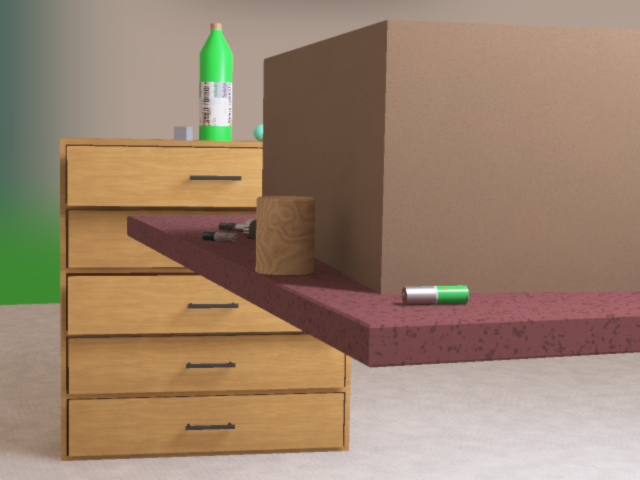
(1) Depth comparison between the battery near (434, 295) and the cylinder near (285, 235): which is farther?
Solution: The cylinder.
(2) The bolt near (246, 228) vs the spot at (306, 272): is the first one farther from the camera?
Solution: Yes.
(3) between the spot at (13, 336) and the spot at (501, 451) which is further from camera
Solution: The spot at (13, 336).
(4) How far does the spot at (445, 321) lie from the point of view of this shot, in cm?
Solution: 80.8 centimetres.
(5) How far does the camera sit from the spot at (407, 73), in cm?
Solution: 91.9 centimetres.
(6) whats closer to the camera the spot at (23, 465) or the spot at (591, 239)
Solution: The spot at (591, 239).
